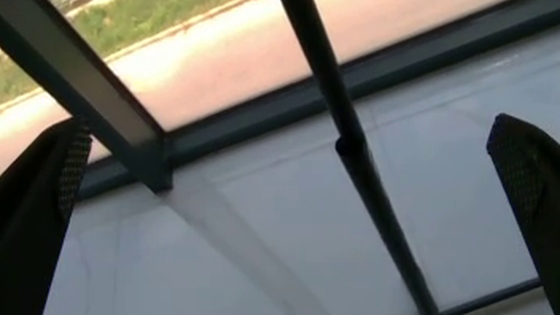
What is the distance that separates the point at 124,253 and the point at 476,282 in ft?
2.486

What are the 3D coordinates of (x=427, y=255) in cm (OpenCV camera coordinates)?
(28.4, 18.9, 103.2)

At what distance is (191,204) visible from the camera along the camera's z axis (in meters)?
1.222

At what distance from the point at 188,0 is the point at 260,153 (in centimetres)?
38.7

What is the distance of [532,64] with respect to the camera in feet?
3.830

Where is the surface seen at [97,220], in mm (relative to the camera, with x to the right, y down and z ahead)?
(-455, 157, 1276)

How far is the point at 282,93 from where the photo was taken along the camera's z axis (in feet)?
4.027

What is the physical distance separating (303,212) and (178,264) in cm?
30.1

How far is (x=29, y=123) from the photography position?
1.229 metres

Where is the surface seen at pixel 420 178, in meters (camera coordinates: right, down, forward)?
(0.292, 0.044, 1.106)

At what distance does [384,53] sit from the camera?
1201 millimetres

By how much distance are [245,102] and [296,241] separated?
1.176ft

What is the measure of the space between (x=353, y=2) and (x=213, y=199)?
1.788 feet

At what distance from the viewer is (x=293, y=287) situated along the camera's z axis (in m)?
1.069

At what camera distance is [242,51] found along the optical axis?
118.4cm

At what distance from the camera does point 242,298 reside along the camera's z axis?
42.66 inches

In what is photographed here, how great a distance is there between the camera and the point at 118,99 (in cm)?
109.2

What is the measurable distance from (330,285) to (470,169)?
0.371 m
